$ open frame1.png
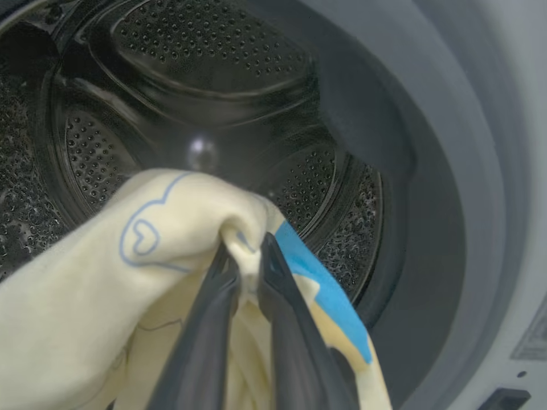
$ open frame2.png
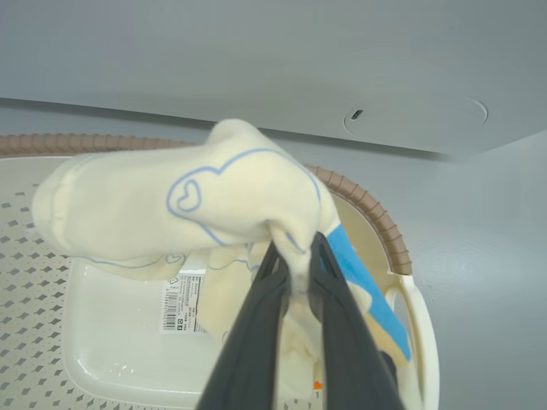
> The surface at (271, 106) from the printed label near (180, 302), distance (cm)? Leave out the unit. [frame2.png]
21.8
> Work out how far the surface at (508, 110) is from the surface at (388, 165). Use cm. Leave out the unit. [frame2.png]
16.2
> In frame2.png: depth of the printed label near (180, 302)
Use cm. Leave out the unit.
29.9
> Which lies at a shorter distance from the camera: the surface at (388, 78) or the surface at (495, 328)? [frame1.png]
surface at (388, 78)
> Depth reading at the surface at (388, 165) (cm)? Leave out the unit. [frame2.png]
34.3
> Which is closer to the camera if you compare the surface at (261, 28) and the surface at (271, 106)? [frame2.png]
surface at (261, 28)
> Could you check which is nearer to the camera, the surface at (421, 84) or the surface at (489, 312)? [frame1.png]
surface at (421, 84)
